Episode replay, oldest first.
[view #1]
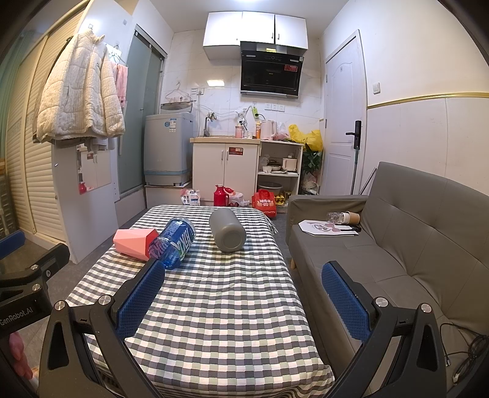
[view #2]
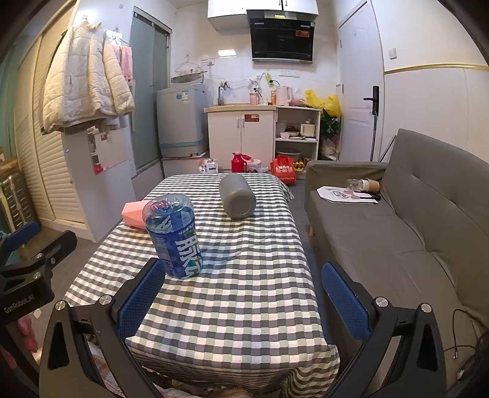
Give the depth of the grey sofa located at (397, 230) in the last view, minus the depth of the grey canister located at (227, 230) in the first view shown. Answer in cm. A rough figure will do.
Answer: 27
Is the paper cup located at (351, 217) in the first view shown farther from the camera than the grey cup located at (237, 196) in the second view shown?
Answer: yes
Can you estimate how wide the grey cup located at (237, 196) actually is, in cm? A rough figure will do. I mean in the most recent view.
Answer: 7
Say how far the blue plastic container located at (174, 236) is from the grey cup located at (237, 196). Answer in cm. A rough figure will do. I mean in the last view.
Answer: 18
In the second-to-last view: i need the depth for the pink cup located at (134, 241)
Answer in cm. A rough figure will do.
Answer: 32
